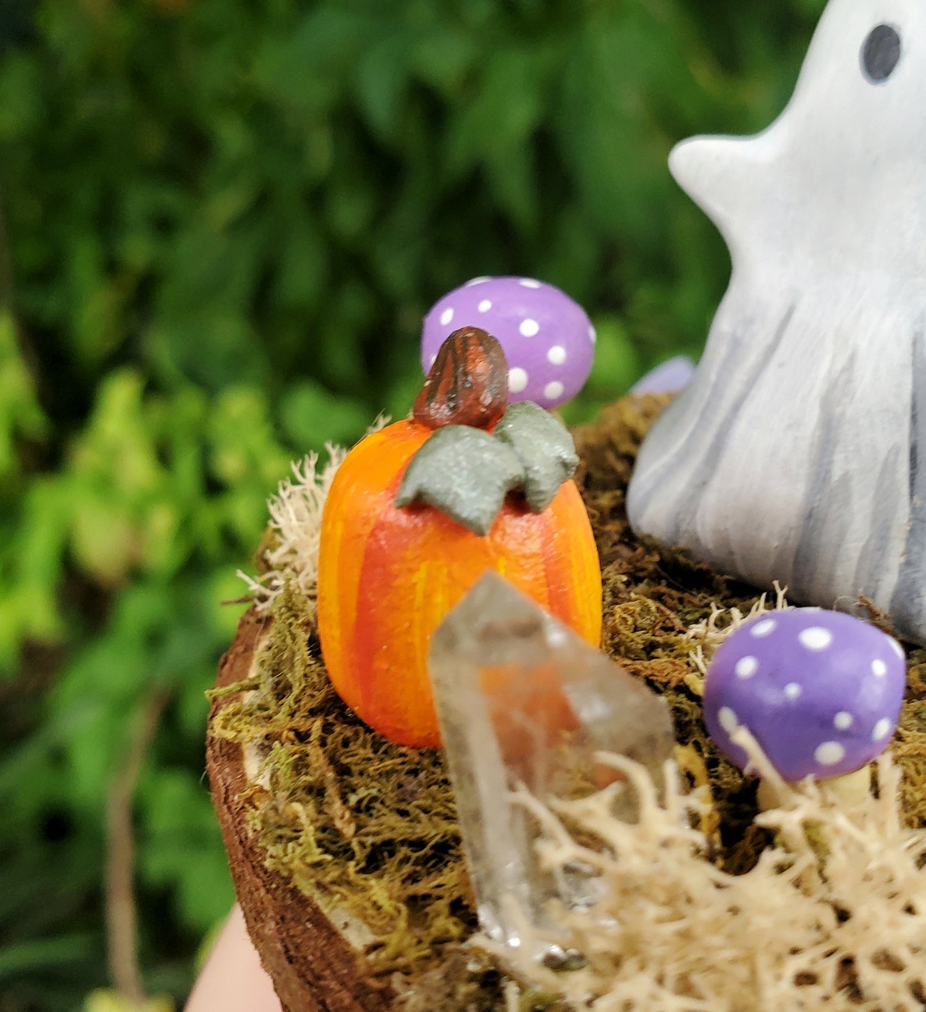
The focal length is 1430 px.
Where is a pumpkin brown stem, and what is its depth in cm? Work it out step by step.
Position in the image: (464, 382)
Opposite edges: (438, 428), (492, 337)
Size in the image = sqrt((492 - 438)^2 + (428 - 337)^2) = 106 px
True size: about 1.0 cm
Distance from the camera = focal length * true size / size in the image = 1430 * 1.0 / 106 = 13.5 cm
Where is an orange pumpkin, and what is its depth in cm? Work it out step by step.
Position in the image: (430, 575)
Opposite edges: (324, 654), (570, 481)
Size in the image = sqrt((570 - 324)^2 + (654 - 481)^2) = 301 px
True size: about 2.9 cm
Distance from the camera = focal length * true size / size in the image = 1430 * 2.9 / 301 = 13.8 cm
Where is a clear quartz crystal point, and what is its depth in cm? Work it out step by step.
Position in the image: (530, 745)
Opposite edges: (521, 593), (536, 957)
Size in the image = sqrt((536 - 521)^2 + (957 - 593)^2) = 364 px
True size: about 3.0 cm
Distance from the camera = focal length * true size / size in the image = 1430 * 3.0 / 364 = 11.8 cm
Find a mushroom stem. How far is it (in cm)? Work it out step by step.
Position in the image: (834, 784)
Opposite edges: (757, 796), (870, 783)
Size in the image = sqrt((870 - 757)^2 + (796 - 783)^2) = 114 px
True size: about 1.0 cm
Distance from the camera = focal length * true size / size in the image = 1430 * 1.0 / 114 = 12.5 cm
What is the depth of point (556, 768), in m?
0.121
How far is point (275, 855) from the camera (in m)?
0.131
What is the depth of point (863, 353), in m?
0.152
